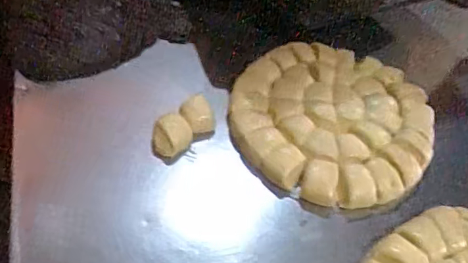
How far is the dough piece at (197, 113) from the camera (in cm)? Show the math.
Edges: (188, 97), (211, 131)
Actual size ~ 6.0 cm
Apparent size = sqrt((211 - 188)**2 + (131 - 97)**2) = 41 px
Focal length ~ 470 px
Distance from the camera = focal length * actual size / apparent size = 470 * 6.0 / 41 = 68.8 cm
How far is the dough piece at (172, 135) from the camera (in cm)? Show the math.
Edges: (172, 112), (172, 158)
Actual size ~ 6.4 cm
Apparent size = 158 - 112 = 46 px
Distance from the camera = focal length * actual size / apparent size = 470 * 6.4 / 46 = 65.4 cm
